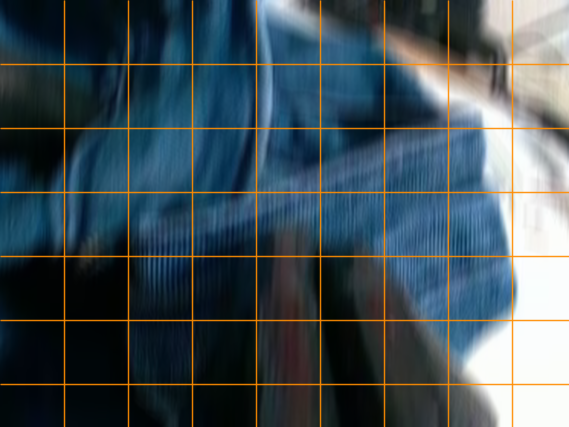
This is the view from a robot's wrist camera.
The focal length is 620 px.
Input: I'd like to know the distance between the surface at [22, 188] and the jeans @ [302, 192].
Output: Approx. 52 mm
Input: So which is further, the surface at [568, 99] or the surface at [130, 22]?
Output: The surface at [568, 99]
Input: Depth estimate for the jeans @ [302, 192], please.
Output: Approx. 114 mm
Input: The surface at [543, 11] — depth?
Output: Approx. 832 mm
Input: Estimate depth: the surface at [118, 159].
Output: Approx. 113 mm
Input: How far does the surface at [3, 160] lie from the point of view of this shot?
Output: Approx. 109 mm
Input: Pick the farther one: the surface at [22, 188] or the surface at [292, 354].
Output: The surface at [22, 188]
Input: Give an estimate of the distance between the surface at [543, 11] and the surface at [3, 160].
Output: Approx. 860 mm
